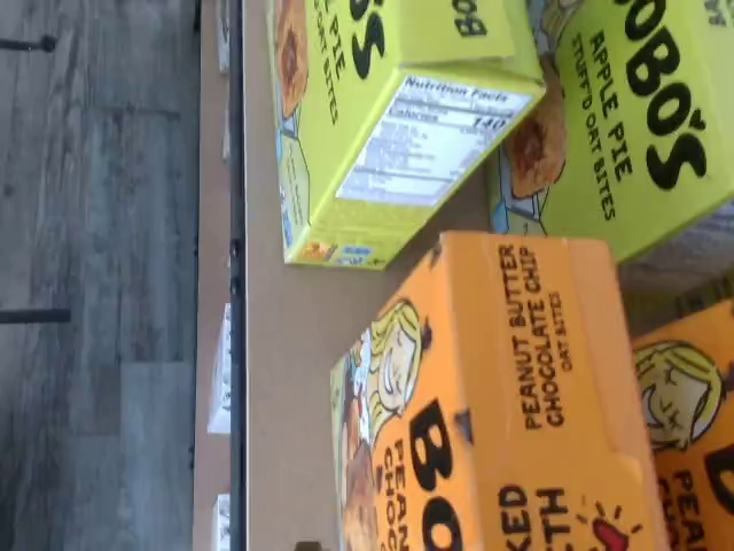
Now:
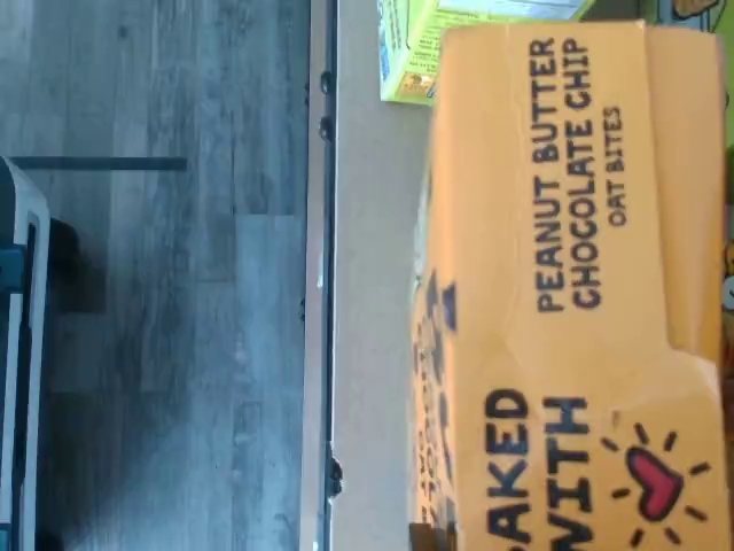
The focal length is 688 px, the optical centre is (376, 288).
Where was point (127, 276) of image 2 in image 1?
[2, 433]
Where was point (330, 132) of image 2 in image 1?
[240, 289]
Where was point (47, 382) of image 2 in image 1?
out of view
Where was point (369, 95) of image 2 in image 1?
[274, 258]
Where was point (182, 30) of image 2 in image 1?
[70, 188]
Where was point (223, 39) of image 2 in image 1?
[111, 197]
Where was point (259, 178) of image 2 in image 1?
[146, 327]
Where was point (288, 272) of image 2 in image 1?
[175, 420]
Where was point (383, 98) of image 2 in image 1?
[286, 260]
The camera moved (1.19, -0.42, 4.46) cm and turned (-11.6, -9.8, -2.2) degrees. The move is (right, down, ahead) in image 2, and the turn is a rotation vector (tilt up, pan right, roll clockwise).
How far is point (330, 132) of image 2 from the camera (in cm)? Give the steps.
Match in image 1: (240, 289)
Lens distortion: small
With the camera's turn undone = (240, 289) rotated by (11.6, 9.8, 2.2) degrees = (361, 146)
Shift in x = 361 - 330 = 31 px
Pixels from centre = 361 - 376 = -15 px
Depth = (focal length · move right - pixels from centre · move ahead) / shift = (688 · 1.19 - (-15) · 4.46) / 31 = (818.72 - (-66.9)) / 31 = 885.62 / 31 = 28.6 cm
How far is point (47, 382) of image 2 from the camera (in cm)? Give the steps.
Match in image 1: out of view, so can't triangulate
Depth by eye ≈ 91.6 cm
